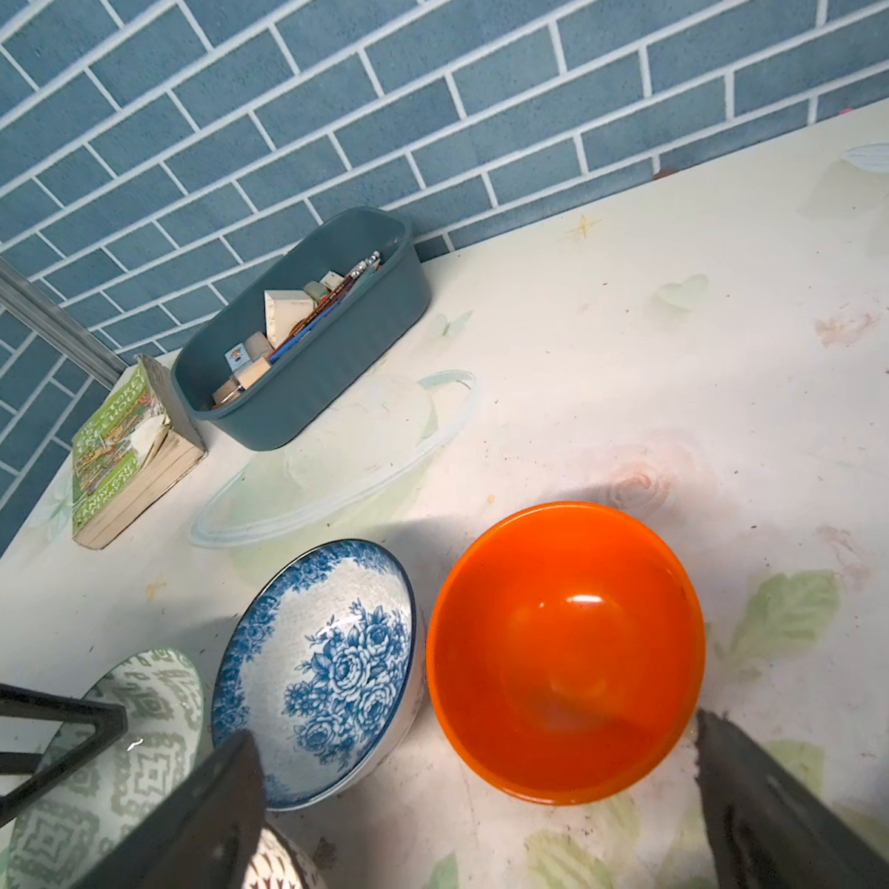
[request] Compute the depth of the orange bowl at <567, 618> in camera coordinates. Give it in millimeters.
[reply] ~244 mm
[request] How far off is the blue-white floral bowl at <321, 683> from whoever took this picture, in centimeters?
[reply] ~28 cm
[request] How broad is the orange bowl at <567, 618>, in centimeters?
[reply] ~11 cm
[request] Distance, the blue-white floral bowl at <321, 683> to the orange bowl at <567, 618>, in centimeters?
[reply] ~15 cm
